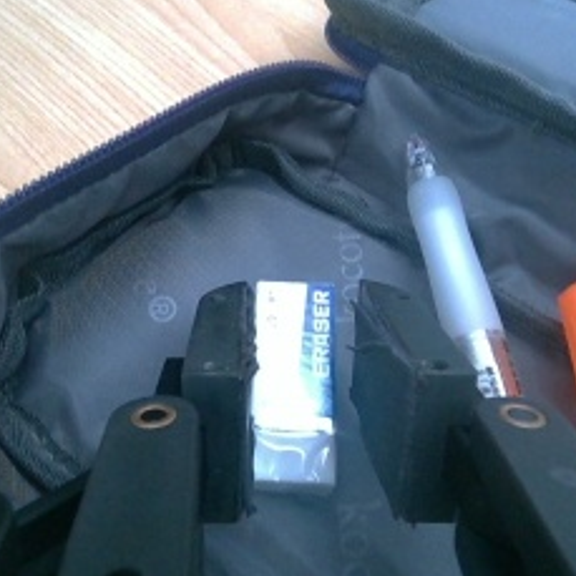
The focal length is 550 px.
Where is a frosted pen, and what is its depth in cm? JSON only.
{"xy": [469, 315], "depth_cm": 11.3}
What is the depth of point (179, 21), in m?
0.197
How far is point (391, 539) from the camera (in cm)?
10.7
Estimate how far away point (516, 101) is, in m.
0.126
